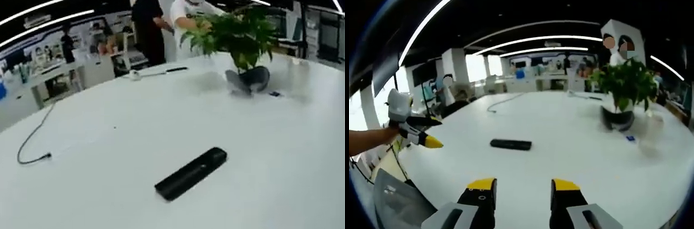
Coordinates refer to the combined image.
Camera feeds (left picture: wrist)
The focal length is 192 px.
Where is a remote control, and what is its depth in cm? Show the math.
Pixel: (191, 172)
Opposite edges: (186, 164), (198, 183)
Size in pixels = √((198 - 186)² + (183 - 164)²) = 22 px
True size ≈ 4.0 cm
Depth = focal length × true size / size in pixels = 192 × 4.0 / 22 = 34.9 cm
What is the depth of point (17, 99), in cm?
179.1
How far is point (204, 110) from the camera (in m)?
0.535
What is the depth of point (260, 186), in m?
0.290
